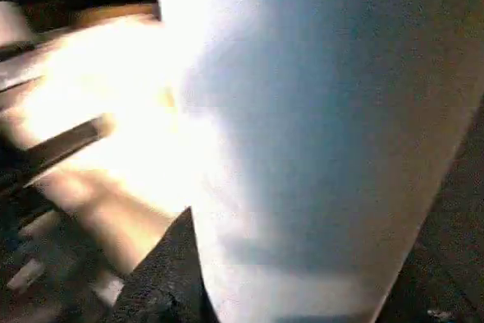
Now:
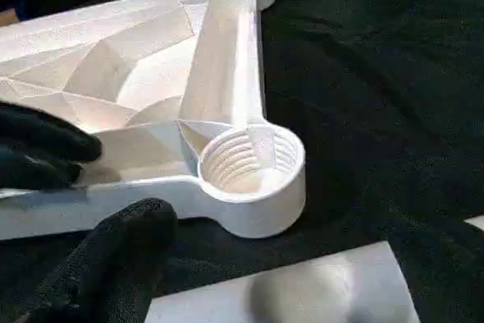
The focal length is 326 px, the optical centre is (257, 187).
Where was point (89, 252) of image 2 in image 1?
on the gripper
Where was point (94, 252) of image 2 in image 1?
on the gripper
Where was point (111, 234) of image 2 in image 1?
on the gripper
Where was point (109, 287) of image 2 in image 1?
on the gripper
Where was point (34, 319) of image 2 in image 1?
on the gripper
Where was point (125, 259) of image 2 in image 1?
on the gripper
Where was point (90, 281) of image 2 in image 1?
on the gripper
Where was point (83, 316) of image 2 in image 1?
on the gripper
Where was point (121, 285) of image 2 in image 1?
on the gripper
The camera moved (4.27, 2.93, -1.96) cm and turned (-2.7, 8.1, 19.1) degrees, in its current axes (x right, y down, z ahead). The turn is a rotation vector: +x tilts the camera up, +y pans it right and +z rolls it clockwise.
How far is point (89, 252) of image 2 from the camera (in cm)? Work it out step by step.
In image 1: it moves with the camera, so can't triangulate
Depth ≈ 6.8 cm
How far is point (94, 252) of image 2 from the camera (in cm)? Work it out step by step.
In image 1: it moves with the camera, so can't triangulate
Depth ≈ 6.8 cm
